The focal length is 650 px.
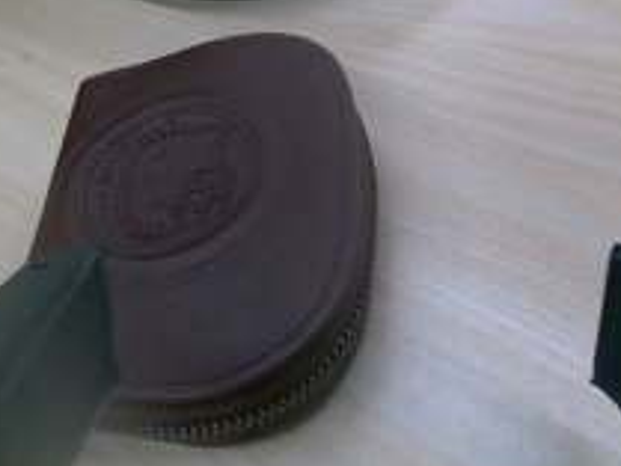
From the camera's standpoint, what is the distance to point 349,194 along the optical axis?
0.146 metres

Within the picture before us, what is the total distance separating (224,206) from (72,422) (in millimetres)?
76

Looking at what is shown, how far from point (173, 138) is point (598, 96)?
0.377 feet

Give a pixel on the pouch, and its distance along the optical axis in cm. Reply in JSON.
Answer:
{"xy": [218, 224], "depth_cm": 14.8}

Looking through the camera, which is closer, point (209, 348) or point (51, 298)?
point (51, 298)

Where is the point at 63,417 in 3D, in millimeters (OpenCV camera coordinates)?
(-31, 23, 80)

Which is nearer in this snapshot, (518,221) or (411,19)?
(518,221)

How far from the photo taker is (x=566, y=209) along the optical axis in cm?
16.1

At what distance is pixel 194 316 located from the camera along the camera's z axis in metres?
0.136

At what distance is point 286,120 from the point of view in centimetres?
16.2

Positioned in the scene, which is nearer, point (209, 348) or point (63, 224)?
point (209, 348)

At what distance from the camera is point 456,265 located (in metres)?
0.160

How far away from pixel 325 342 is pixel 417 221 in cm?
5.2

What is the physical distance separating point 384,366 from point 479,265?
0.034 meters

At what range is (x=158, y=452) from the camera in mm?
152

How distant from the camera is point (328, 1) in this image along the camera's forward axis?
0.224 m

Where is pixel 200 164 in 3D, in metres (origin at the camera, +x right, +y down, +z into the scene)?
(-0.027, -0.017, 0.160)

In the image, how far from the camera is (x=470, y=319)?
0.152 metres
